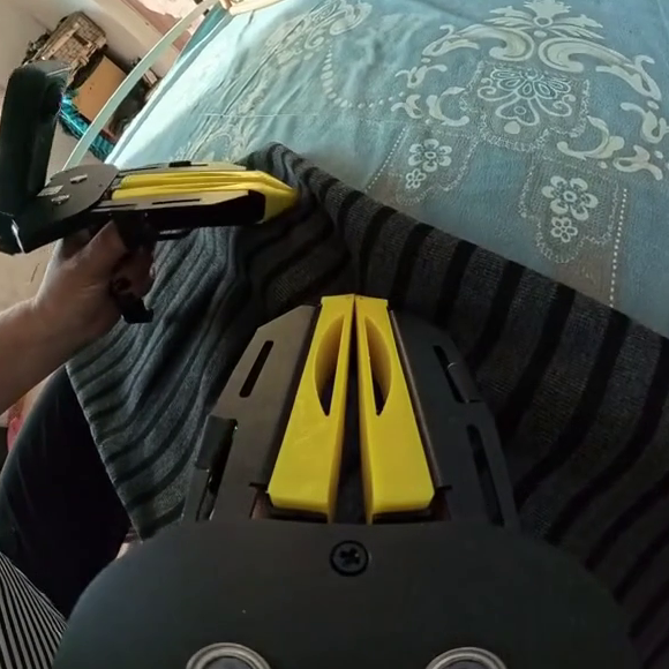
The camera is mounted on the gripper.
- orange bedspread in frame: False
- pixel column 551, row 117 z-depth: 15cm
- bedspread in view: True
